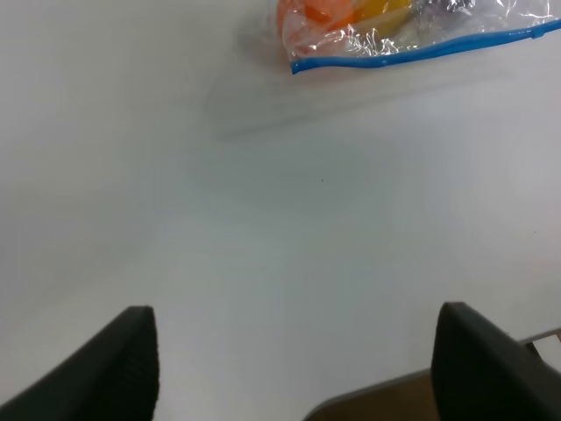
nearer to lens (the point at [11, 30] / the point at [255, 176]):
the point at [255, 176]
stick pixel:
stick not found
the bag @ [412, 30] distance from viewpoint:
61 cm
